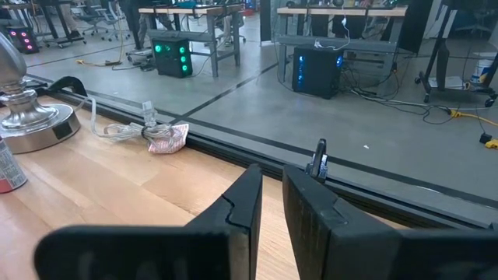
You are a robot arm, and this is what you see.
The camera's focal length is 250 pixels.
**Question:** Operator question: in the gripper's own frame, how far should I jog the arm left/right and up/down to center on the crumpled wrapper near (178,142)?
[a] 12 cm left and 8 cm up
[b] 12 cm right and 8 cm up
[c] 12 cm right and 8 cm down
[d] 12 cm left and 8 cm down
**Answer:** d

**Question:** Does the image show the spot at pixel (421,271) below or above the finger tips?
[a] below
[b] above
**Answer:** a

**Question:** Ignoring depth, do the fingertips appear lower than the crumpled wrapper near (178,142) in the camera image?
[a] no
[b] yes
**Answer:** b

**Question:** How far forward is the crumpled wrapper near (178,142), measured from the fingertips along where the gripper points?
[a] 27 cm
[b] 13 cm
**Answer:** a

